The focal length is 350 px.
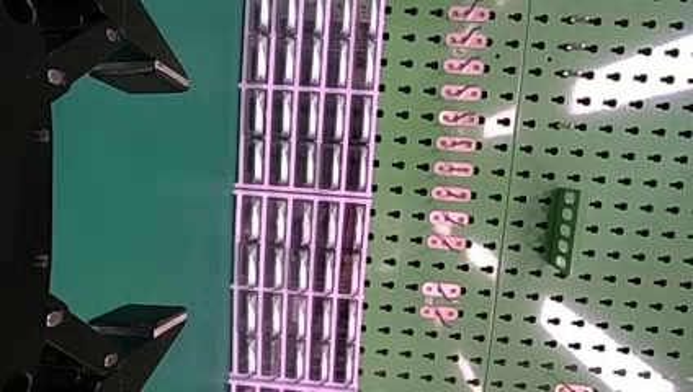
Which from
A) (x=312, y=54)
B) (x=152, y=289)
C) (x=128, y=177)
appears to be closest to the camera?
(x=128, y=177)

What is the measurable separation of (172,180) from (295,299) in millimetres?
293

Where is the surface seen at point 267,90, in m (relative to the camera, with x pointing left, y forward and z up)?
(0.128, 0.556, 0.172)

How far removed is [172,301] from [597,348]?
81.8 cm

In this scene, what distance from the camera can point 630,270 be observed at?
2.312 feet

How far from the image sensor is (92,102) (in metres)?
0.27

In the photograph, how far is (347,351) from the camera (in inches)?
23.18

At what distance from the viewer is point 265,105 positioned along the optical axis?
55.9cm

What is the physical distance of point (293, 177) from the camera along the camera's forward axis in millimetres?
568

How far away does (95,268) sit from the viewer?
291 mm

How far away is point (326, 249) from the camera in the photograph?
57.1cm

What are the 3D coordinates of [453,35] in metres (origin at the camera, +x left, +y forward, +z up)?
(-0.203, 0.677, 0.317)

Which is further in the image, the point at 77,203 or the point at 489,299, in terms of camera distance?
the point at 489,299

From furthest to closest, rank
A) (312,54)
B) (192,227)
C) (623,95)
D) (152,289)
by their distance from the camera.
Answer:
(623,95) → (312,54) → (192,227) → (152,289)

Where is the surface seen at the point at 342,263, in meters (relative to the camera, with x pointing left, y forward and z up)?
(0.010, 0.577, -0.105)

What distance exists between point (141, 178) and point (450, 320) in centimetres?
63.4

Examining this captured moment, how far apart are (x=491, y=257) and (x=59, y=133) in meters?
0.70

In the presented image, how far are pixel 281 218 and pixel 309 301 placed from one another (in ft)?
0.48

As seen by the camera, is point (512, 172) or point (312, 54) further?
point (512, 172)

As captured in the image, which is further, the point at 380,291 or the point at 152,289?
the point at 380,291

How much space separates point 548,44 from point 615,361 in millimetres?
660

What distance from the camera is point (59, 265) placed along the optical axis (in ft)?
0.84

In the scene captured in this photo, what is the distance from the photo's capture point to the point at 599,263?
707 millimetres
